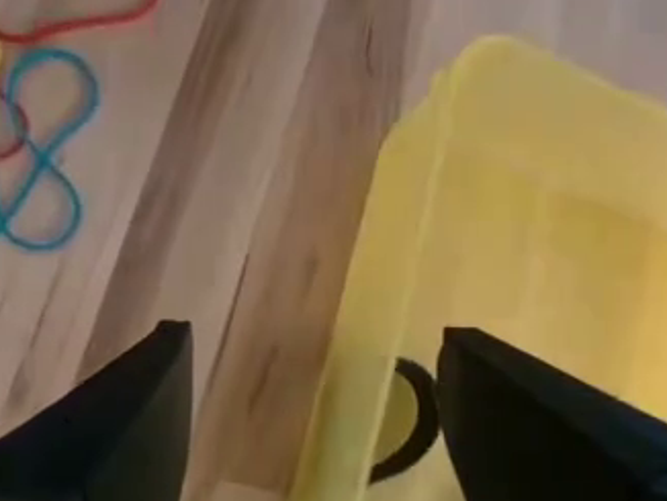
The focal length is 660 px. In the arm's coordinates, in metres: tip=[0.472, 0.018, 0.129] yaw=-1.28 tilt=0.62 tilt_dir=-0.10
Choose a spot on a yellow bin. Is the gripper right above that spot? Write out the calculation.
Yellow bin: at (582, 228)
Where the gripper would land: (192, 357)
Gap right in the picture ≈ 0.169 m
Gap up in the picture ≈ 0.055 m
Picture right, in the arm's axes = (cos(yaw), sin(yaw)) = (cos(-1.28), sin(-1.28)) = (0.287, -0.958)
Picture up, in the arm's axes = (-sin(yaw), cos(yaw)) = (0.958, 0.287)
Move = gap right * picture right + gap up * picture up = 0.169 * (0.287, -0.958) + 0.055 * (0.958, 0.287) = (0.101, -0.146) m
New position = tip + move = (0.472, 0.018) + (0.101, -0.146) = (0.573, -0.128) m
Distance to move = sqrt(0.101^2 + (-0.146)^2) = 0.178 m
Lined up (within 0.02 m)? 0.178 >= 0.02, so no
